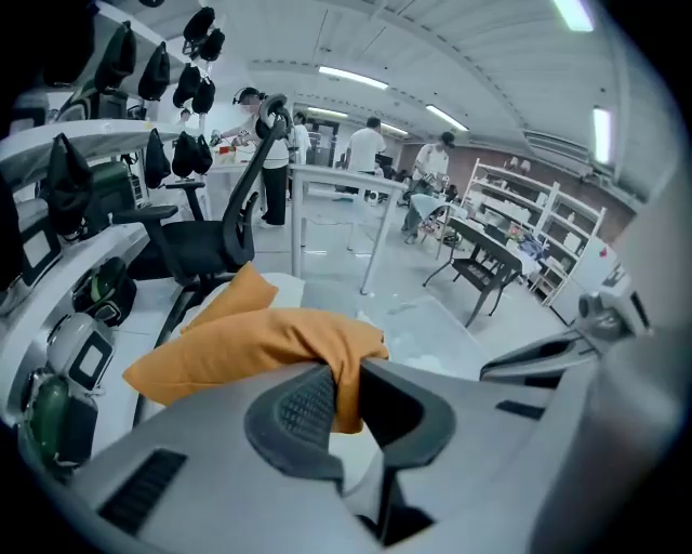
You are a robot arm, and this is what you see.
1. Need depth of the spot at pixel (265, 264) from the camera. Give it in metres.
Looking through the camera, the spot at pixel (265, 264) is about 1.32 m away.
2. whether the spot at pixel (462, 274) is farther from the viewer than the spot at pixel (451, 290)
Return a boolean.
False
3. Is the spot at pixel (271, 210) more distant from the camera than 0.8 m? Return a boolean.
True
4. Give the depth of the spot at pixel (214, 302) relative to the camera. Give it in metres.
As far as I can tell, the spot at pixel (214, 302) is 0.48 m from the camera.
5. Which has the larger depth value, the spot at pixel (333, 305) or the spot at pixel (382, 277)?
Between the spot at pixel (333, 305) and the spot at pixel (382, 277), the one lying at greater depth is the spot at pixel (382, 277).
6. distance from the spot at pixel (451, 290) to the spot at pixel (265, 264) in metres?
The real-world distance between the spot at pixel (451, 290) and the spot at pixel (265, 264) is approximately 1.80 m.
